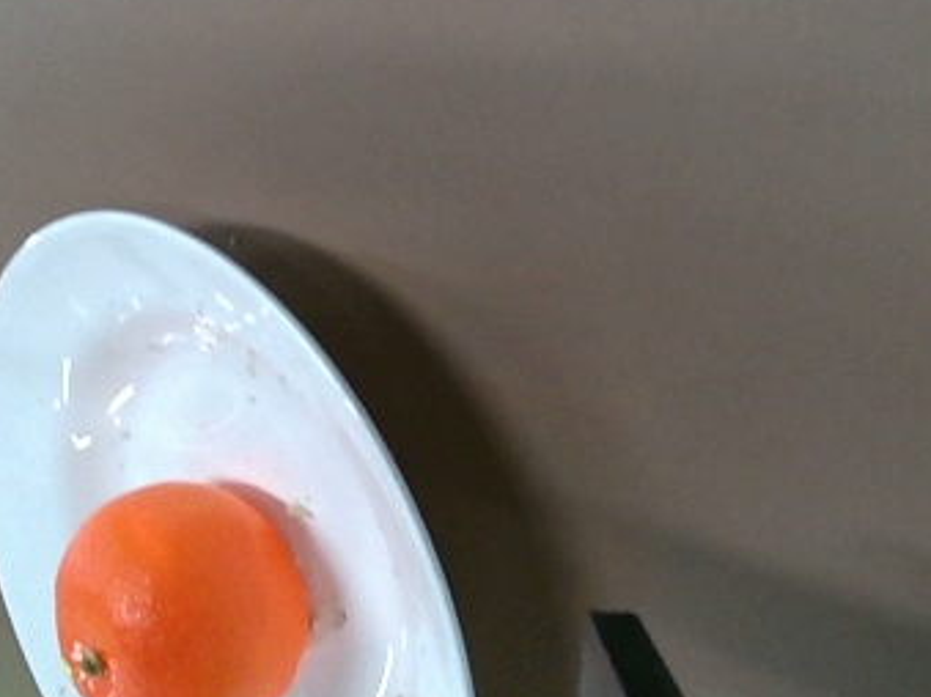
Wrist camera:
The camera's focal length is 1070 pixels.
Input: Which way should I slide the crop box to centre the orange at (x=182, y=594), right or left?
Output: left
Input: Of right or left, which half of the picture contains the orange at (x=182, y=594)?
Output: left
